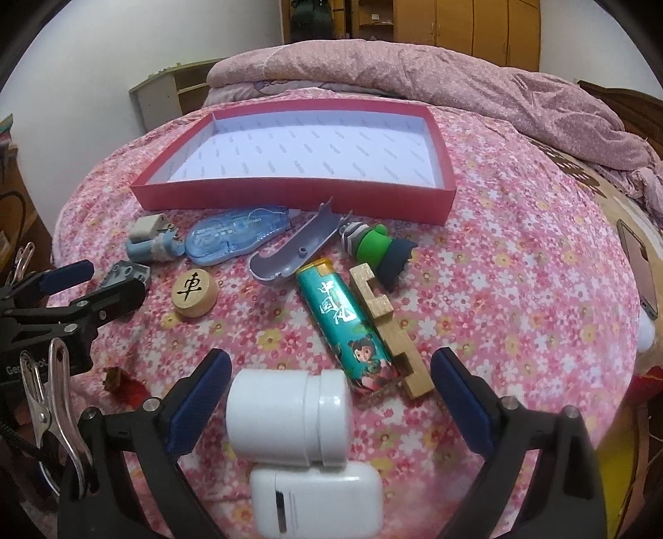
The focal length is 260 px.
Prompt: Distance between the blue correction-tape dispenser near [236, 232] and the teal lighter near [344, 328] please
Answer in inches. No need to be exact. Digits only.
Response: 4

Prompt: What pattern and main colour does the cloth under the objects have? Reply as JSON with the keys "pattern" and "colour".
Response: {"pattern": "floral", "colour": "pink"}

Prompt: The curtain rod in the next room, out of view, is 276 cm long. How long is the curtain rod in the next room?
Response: The curtain rod in the next room is 276 cm long.

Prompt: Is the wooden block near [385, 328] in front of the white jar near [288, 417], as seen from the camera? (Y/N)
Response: N

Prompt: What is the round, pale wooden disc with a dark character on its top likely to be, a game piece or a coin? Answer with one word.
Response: Piece

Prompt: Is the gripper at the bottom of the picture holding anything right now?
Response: No, its jaws are open and don't appear to be gripping anything.

